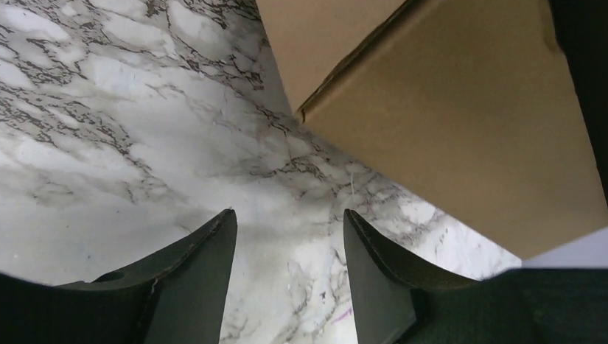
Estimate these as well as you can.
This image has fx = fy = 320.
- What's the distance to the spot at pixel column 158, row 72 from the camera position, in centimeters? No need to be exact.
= 17
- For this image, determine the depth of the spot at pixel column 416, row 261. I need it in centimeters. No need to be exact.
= 9
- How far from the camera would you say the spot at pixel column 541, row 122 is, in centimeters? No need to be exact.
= 11
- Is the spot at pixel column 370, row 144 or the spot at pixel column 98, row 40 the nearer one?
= spot at pixel column 370, row 144
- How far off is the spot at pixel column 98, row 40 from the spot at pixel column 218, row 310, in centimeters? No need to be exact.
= 13
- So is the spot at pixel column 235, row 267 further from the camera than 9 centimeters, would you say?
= Yes.
